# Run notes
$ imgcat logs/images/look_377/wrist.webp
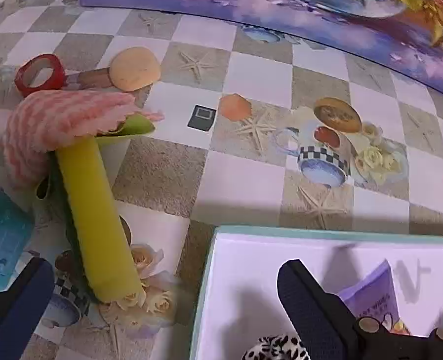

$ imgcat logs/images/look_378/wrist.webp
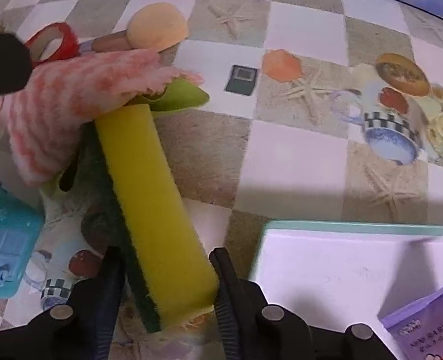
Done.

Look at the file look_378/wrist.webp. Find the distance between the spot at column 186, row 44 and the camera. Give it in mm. Looking through the camera, the spot at column 186, row 44 is about 222 mm away.
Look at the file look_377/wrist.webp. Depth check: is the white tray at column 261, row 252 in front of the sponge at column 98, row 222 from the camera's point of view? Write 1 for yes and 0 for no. 0
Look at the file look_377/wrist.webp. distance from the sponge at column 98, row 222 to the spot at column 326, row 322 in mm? The spot at column 326, row 322 lies at a distance from the sponge at column 98, row 222 of about 118 mm.
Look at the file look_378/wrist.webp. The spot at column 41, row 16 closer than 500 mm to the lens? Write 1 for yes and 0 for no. 1
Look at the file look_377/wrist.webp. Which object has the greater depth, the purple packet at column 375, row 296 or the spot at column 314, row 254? Given the purple packet at column 375, row 296 and the spot at column 314, row 254, the farther one from the lens is the spot at column 314, row 254.
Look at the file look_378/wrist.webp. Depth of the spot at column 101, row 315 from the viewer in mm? Measured from the camera, the spot at column 101, row 315 is 77 mm away.
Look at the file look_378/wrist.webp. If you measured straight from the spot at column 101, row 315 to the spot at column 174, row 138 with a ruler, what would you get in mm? Taking depth into account, the spot at column 101, row 315 and the spot at column 174, row 138 are 137 mm apart.
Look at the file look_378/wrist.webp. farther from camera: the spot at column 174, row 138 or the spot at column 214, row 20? When the spot at column 174, row 138 and the spot at column 214, row 20 are compared by camera distance, the farther is the spot at column 214, row 20.
